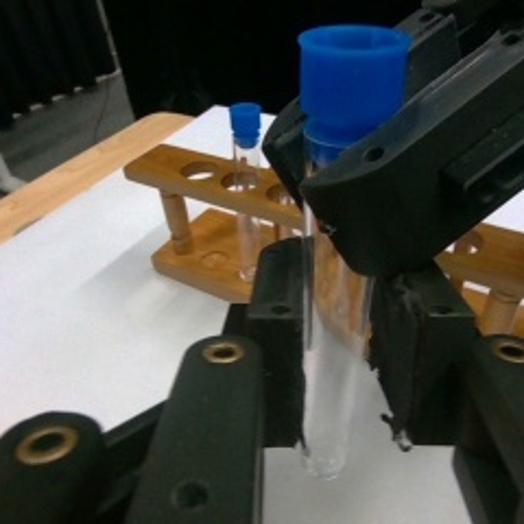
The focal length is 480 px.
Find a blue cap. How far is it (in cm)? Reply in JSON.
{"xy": [354, 55], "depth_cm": 5.5}
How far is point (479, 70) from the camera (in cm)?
7.0
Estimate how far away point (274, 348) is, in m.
0.076
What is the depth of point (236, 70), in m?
1.182
